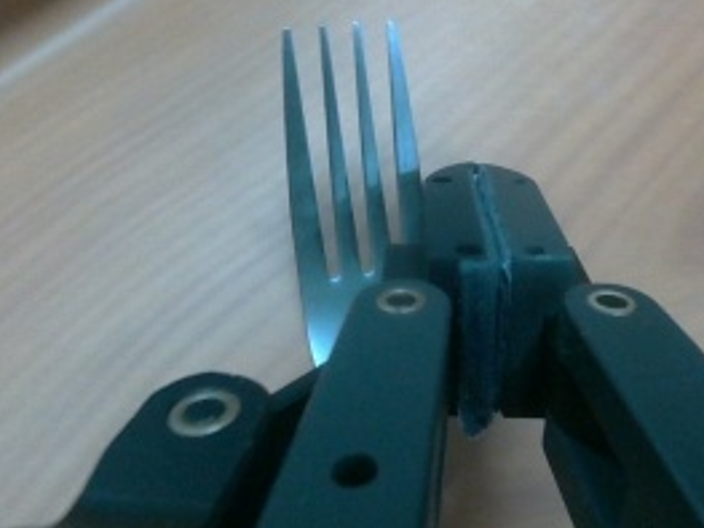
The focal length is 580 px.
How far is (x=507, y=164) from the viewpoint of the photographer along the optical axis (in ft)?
0.364

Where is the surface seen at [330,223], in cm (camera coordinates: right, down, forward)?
(-0.3, -0.7, 10.3)

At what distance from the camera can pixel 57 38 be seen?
11.3cm

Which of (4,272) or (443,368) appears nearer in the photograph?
(443,368)

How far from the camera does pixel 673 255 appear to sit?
108 mm

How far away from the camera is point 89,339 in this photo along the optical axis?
4.02 inches

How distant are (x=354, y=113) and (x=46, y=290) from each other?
0.200ft

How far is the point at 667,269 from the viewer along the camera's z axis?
10.7 centimetres

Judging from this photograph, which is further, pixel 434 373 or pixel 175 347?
pixel 175 347

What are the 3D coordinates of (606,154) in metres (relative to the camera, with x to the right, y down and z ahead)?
(0.052, -0.022, 0.112)

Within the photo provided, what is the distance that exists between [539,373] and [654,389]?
0.075 ft

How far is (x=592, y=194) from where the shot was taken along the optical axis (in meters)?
0.110

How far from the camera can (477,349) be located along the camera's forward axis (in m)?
0.079

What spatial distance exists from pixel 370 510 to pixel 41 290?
79mm

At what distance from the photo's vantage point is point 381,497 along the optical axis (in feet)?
0.158

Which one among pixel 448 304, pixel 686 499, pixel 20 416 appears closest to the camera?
pixel 686 499

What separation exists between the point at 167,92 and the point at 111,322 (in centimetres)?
4.3

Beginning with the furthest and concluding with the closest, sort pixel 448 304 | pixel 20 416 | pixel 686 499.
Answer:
pixel 20 416
pixel 448 304
pixel 686 499

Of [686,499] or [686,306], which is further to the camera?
[686,306]

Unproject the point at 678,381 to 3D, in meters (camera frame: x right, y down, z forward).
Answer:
(0.035, 0.013, 0.058)

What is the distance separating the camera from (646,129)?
114mm

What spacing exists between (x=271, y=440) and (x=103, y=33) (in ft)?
0.285

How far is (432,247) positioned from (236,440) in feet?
0.117
